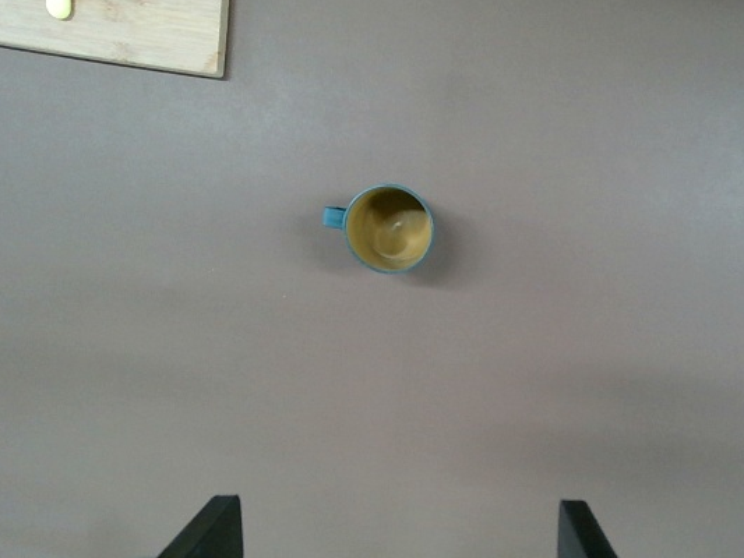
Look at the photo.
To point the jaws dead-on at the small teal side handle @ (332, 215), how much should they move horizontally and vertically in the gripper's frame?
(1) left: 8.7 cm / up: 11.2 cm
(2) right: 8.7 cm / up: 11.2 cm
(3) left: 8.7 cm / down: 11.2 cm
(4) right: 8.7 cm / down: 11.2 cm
(1) left: 8.7 cm / up: 11.2 cm
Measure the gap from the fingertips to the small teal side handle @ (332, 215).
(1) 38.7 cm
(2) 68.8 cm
(1) 38.7 cm
